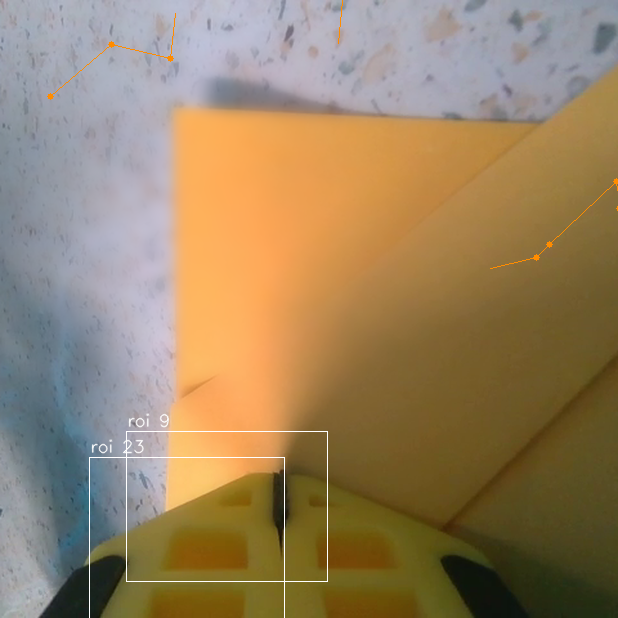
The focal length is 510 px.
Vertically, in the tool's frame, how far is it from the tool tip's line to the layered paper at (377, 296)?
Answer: 4.3 centimeters up
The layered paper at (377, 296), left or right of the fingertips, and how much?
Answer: 1.3 centimeters to the right
